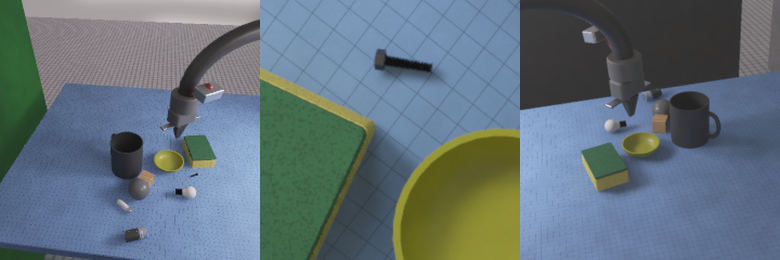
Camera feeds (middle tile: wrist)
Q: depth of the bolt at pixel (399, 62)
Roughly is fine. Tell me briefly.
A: I'd estimate 26 centimetres.
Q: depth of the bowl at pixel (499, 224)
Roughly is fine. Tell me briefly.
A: I'd estimate 27 centimetres.
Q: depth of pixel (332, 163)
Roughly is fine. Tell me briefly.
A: I'd estimate 23 centimetres.
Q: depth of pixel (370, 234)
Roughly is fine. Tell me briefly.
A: I'd estimate 28 centimetres.
